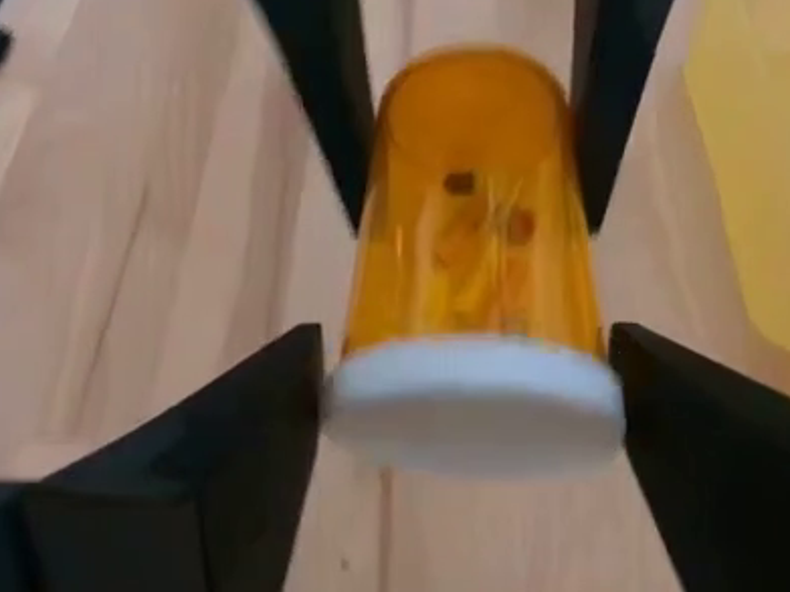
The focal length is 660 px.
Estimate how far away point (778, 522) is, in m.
0.065
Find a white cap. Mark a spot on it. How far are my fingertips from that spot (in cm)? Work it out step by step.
Where the fingertips would meet: pixel (464, 347), depth ≈ 10.9 cm
White cap: pixel (453, 405), depth ≈ 9.0 cm
Ahead = object depth - fingertip depth = 9.0 - 10.9 = -1.9 cm
Right of the fingertips ≈ -0.3 cm
Down from the fingertips ≈ 0.5 cm
Distance = √(ahead² + right² + down²) = √((-1.9)² + (-0.3)² + 0.5²) = 2.0 cm
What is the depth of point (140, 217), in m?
0.292
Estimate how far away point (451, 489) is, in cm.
23.4
